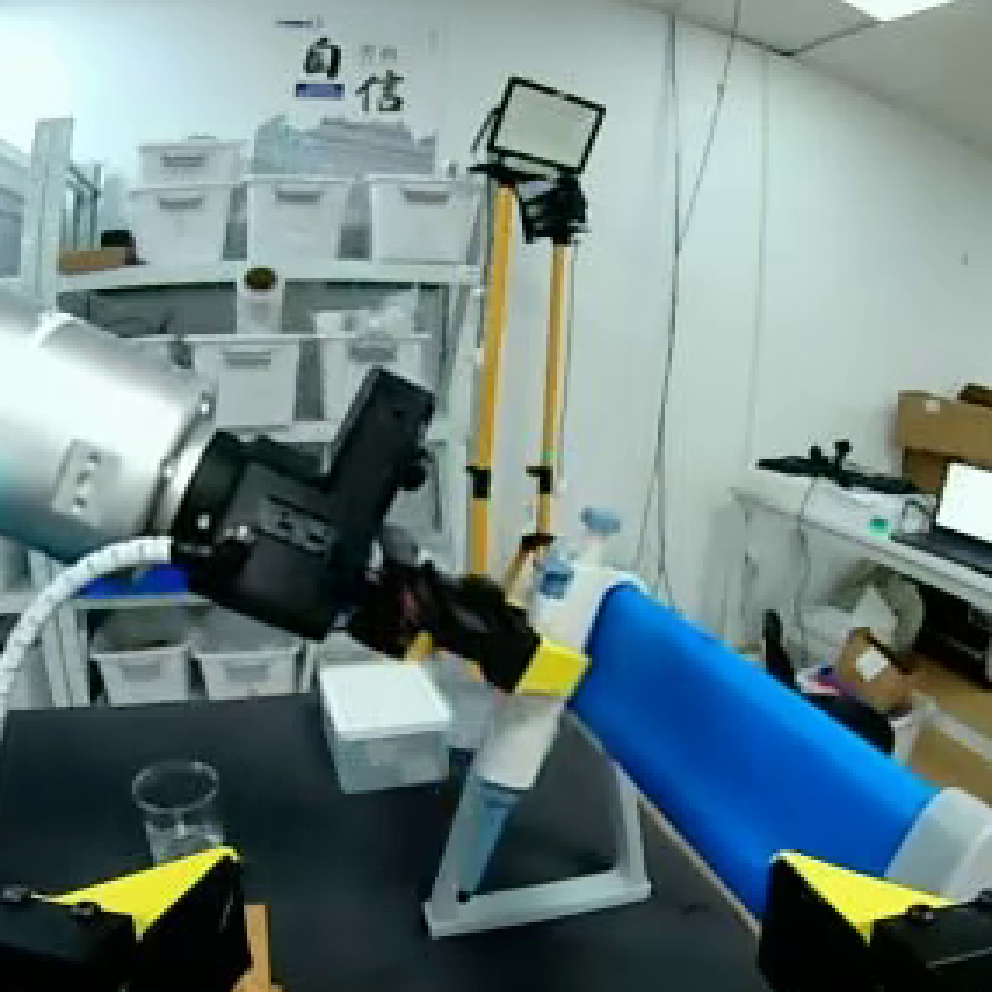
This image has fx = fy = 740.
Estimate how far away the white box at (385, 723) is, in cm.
64.8
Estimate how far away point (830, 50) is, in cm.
215.5
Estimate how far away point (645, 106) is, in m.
2.23
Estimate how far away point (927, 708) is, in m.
2.02
